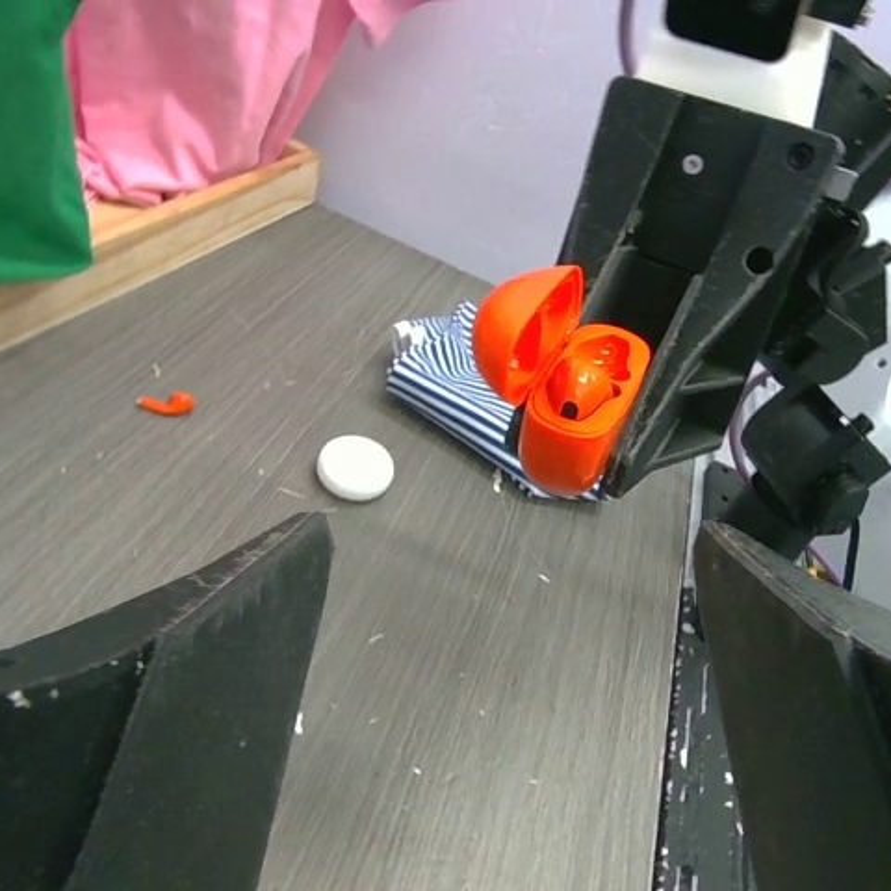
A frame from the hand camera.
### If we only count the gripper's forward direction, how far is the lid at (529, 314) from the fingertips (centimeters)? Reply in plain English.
The forward offset of the lid at (529, 314) from the gripper's fingertips along the gripper's pointing direction is 3.9 centimeters.

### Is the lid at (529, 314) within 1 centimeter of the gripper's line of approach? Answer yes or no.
no

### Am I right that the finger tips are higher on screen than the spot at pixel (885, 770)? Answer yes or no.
Yes.

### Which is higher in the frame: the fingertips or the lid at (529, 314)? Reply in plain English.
In the frame, the lid at (529, 314) appears higher than the fingertips.

